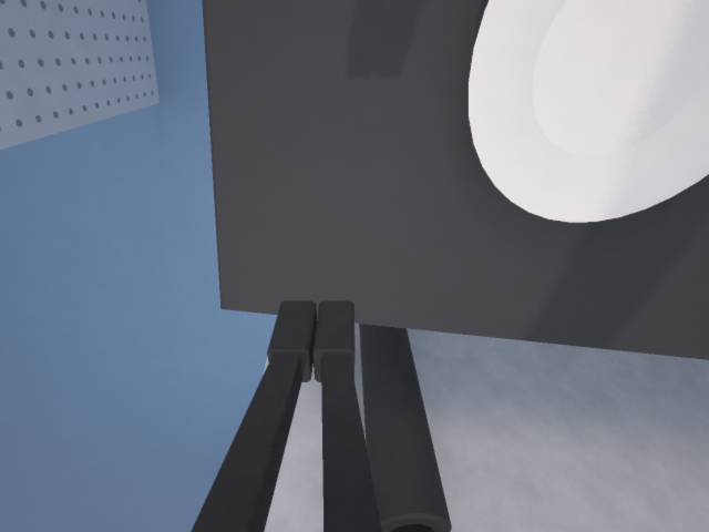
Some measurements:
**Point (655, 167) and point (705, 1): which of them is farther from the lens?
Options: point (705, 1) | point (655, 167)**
point (655, 167)

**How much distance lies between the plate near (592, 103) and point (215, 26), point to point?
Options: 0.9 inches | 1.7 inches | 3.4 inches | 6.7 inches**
6.7 inches

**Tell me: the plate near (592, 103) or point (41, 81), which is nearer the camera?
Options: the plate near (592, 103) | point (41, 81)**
the plate near (592, 103)

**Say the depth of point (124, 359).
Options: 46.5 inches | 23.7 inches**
46.5 inches

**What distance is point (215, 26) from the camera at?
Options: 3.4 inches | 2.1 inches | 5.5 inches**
5.5 inches

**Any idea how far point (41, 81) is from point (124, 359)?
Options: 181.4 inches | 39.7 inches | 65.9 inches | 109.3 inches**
39.7 inches

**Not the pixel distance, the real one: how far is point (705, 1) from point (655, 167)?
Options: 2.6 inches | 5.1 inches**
2.6 inches

